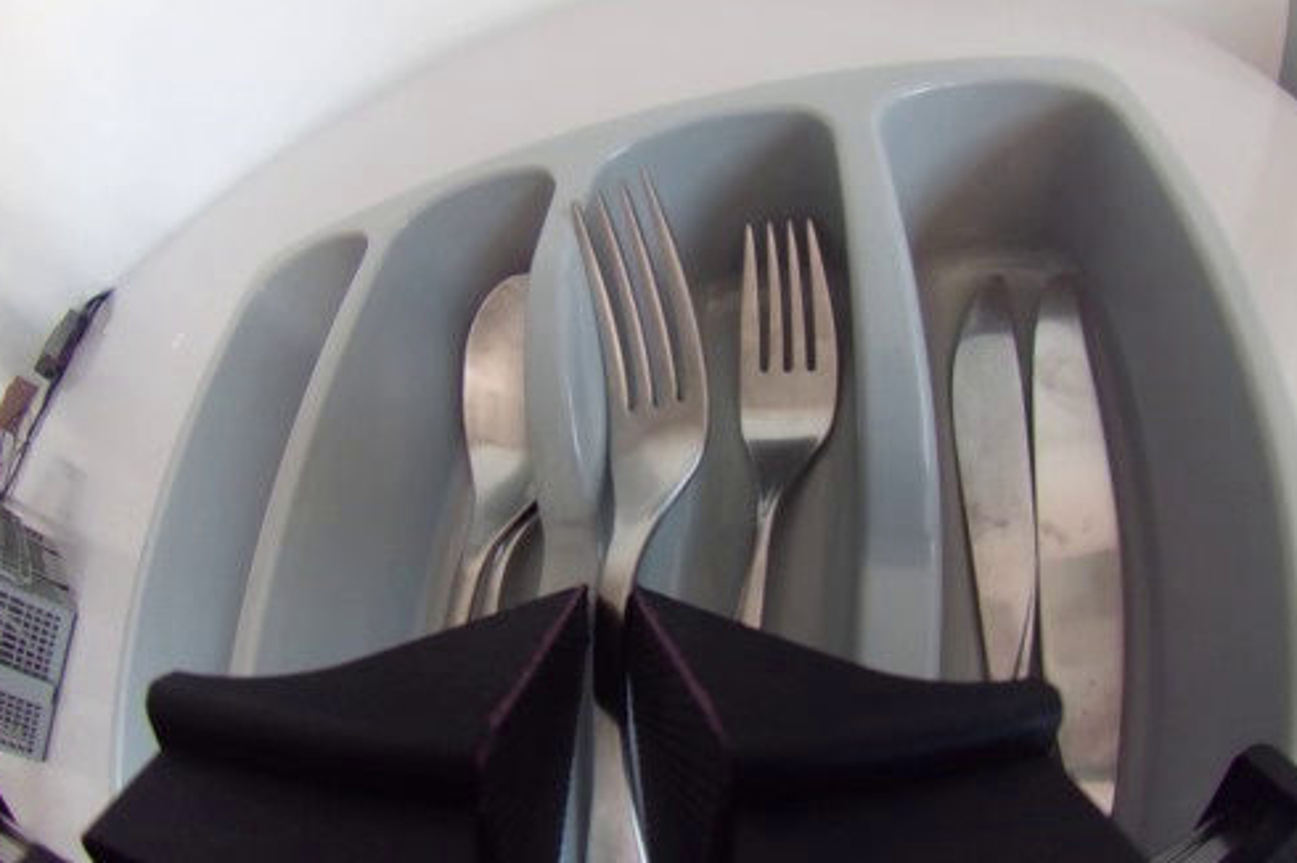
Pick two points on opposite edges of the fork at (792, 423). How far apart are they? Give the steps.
True size ~ 2.0 cm
Opposite edges: (742, 422), (832, 424)
Apparent size = sqrt((832 - 742)**2 + (424 - 422)**2) = 90 px
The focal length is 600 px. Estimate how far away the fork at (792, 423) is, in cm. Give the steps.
Distance = focal length * true size / apparent size = 600 * 2.0 / 90 = 13.3 cm
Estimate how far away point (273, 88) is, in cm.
47.4
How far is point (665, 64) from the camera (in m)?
0.260
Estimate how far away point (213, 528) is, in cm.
17.7
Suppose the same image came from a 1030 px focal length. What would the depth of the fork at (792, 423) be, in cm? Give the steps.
Distance = focal length * true size / apparent size = 1030 * 2.0 / 90 = 22.9 cm
